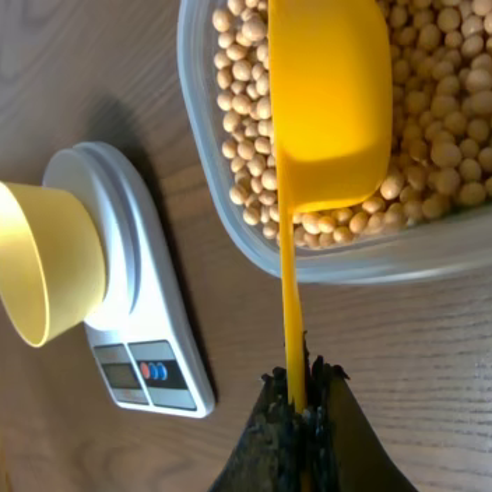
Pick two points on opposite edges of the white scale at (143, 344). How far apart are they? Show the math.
Real size: about 21.3 cm
Edge pixels: (81, 145), (165, 413)
Size in pixels = sqrt((165 - 81)^2 + (413 - 145)^2) = 281 px
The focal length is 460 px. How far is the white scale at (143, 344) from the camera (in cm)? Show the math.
Distance = focal length * real size / size in pixels = 460 * 21.3 / 281 = 34.9 cm
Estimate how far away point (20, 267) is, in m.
0.359
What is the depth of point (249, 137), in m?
0.154
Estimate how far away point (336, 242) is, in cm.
14.1
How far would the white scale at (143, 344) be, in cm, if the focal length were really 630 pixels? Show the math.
Distance = focal length * real size / size in pixels = 630 * 21.3 / 281 = 47.8 cm
